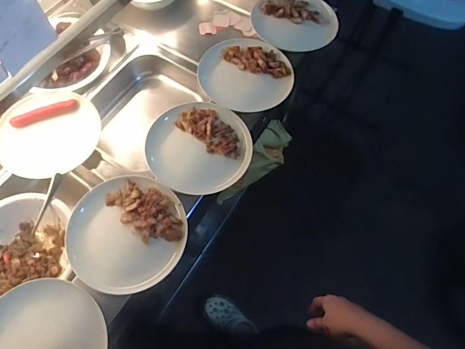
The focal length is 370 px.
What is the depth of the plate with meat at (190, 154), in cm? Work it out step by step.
Opposite edges: (144, 148), (253, 148)
Real span ≈ 23.7 cm
Apparent span = 253 − 144 = 109 px
Depth = focal length × real span / apparent span = 370 × 23.7 / 109 = 80.4 cm
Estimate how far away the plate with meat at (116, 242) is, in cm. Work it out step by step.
Opposite edges: (64, 236), (187, 236)
Real span ≈ 23.3 cm
Apparent span = 187 − 64 = 123 px
Depth = focal length × real span / apparent span = 370 × 23.3 / 123 = 70.1 cm
